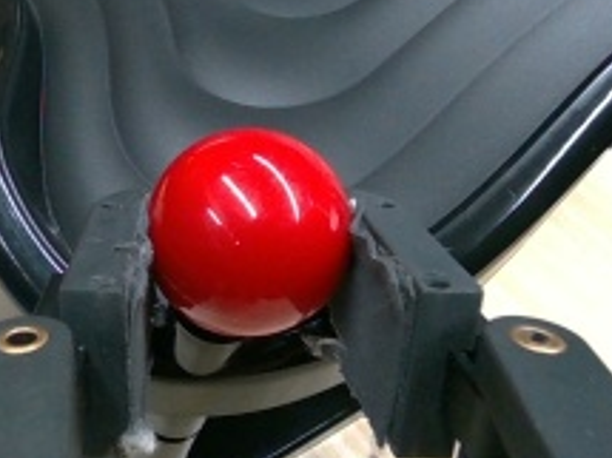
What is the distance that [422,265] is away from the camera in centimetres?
8.1

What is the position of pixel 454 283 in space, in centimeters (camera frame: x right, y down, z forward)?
(1.7, 0.6, 7.8)

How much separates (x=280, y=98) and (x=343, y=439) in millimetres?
139

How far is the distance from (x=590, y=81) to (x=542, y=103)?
0.033 feet

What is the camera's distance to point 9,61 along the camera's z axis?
0.478 ft

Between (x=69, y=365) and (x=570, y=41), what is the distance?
13.4 cm

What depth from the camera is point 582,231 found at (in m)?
0.38

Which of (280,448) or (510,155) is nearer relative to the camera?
(510,155)

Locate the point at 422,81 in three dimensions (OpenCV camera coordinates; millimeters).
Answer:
(27, -35, 152)

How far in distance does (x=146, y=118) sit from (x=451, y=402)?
0.10 metres

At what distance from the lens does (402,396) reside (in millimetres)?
79

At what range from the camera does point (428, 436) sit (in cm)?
8.1

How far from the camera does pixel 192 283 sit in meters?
0.08

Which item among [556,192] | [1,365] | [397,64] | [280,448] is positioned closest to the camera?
[1,365]

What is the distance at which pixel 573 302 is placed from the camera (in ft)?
1.08

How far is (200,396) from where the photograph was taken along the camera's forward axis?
0.334 feet

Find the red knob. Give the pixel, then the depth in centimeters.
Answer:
[249, 231], 8.3 centimeters

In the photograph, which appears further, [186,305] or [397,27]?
[397,27]
